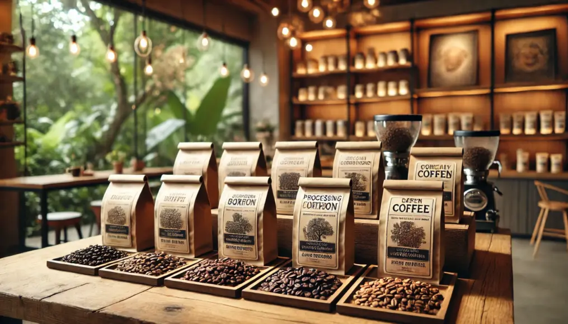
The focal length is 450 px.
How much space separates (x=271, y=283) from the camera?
102 centimetres

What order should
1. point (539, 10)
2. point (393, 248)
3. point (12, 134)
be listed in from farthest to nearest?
point (539, 10) → point (12, 134) → point (393, 248)

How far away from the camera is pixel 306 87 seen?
6539 mm

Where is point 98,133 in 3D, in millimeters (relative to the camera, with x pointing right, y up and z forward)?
(-2380, 363, 5746)

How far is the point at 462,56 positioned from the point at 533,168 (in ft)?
5.25

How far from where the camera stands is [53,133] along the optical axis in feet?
17.3

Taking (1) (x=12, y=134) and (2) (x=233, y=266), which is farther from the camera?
(1) (x=12, y=134)

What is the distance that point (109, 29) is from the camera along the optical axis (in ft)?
17.8

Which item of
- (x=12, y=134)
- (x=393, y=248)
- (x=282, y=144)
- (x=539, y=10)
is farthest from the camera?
(x=539, y=10)

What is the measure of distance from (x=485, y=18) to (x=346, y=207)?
5.06 m

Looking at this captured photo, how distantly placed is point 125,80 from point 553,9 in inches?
206

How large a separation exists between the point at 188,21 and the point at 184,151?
4.65m

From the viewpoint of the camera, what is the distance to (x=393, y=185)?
1.08 metres

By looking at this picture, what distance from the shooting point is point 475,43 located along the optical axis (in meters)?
5.44

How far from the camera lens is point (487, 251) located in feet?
4.49

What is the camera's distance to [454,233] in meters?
1.14

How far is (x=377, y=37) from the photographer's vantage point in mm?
6039

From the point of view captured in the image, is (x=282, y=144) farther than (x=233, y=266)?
Yes

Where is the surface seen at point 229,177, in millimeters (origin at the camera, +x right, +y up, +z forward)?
(-150, -44, 1239)

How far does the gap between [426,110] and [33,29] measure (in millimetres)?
4590

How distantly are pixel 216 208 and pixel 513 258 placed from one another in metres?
3.65

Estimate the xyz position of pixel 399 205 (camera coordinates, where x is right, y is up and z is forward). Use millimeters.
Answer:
(275, -104, 1068)

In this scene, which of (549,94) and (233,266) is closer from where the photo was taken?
(233,266)
